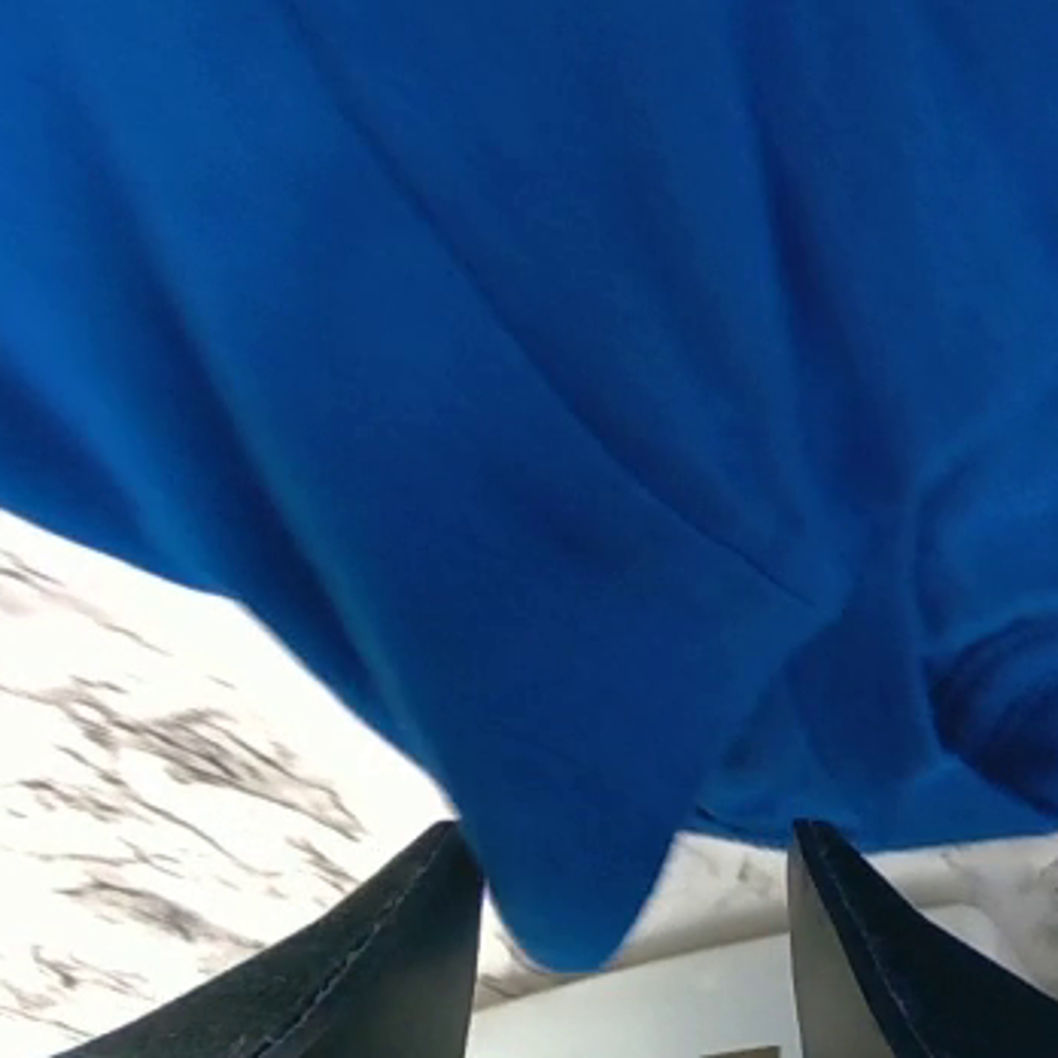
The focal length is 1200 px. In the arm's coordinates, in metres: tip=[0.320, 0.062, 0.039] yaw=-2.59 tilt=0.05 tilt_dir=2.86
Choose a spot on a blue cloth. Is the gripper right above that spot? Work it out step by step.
Blue cloth: at (749, 390)
Where the gripper would land: (630, 810)
Gap right in the picture ≈ 0.014 m
Gap up in the picture ≈ 0.059 m
Picture right, in the arm's axes = (cos(yaw), sin(yaw)) = (cos(-2.59), sin(-2.59)) = (-0.852, -0.524)
Picture up, in the arm's axes = (-sin(yaw), cos(yaw)) = (0.524, -0.852)
Move = gap right · picture right + gap up · picture up = 0.014 · (-0.852, -0.524) + 0.059 · (0.524, -0.852) = (0.019, -0.058) m
Target = tip + move = (0.320, 0.062) + (0.019, -0.058) = (0.339, 0.004) m
Distance to move = √(0.019² + (-0.058)²) = 0.061 m
Lined up (within 0.02 m)? 0.061 ≥ 0.02, so no
